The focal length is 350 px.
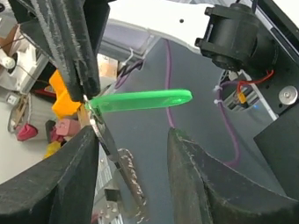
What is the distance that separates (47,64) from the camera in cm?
137.4

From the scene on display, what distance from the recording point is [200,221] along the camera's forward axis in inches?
3.02

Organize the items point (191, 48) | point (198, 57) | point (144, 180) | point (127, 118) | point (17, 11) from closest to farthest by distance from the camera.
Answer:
point (17, 11), point (191, 48), point (198, 57), point (144, 180), point (127, 118)

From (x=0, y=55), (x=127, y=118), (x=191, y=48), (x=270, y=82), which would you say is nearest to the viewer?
(x=191, y=48)

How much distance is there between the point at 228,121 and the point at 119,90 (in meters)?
0.375

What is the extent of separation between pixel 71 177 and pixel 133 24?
438 millimetres

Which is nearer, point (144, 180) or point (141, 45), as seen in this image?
point (144, 180)

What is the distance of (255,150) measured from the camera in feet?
1.836

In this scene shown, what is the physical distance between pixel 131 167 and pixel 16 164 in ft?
6.556

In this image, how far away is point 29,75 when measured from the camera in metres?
1.360

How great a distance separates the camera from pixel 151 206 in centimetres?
71.9

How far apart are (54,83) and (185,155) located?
1.012 metres

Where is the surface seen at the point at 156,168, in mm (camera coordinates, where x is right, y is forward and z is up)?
(13, 734, -117)

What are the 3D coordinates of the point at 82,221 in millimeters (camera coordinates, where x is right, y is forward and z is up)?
(-20, 106, -33)

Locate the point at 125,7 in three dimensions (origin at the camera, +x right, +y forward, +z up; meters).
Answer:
(-0.036, 0.503, 0.155)

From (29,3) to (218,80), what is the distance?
524 mm

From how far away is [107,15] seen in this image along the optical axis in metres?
0.181

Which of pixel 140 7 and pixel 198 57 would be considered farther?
pixel 198 57

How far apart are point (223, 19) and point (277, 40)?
140 mm

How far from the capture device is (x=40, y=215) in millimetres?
62

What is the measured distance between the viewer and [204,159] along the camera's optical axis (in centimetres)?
10.6

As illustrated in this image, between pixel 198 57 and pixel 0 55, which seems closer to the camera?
pixel 198 57

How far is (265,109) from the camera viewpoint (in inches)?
22.09
